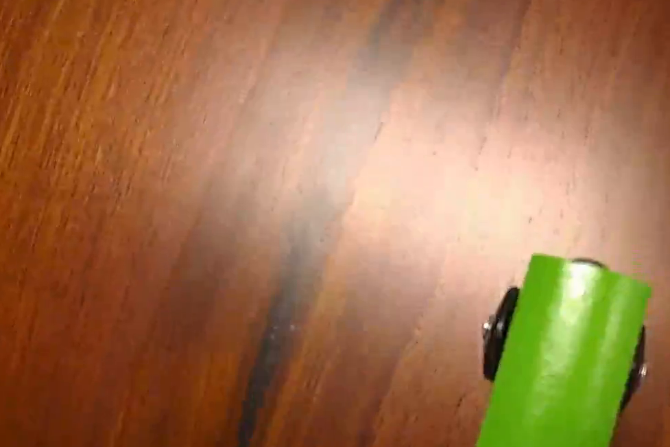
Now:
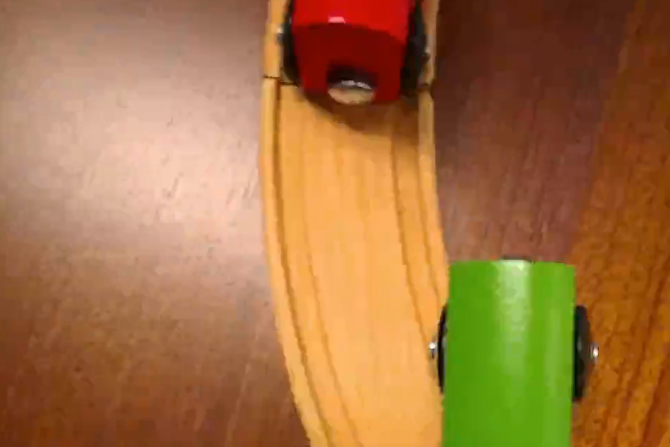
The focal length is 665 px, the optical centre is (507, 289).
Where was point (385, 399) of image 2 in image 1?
out of view
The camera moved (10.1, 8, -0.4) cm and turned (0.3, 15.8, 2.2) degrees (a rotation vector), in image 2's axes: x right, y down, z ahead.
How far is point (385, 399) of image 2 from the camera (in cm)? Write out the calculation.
In image 1: out of view, so can't triangulate
Depth by eye ≈ 14.5 cm
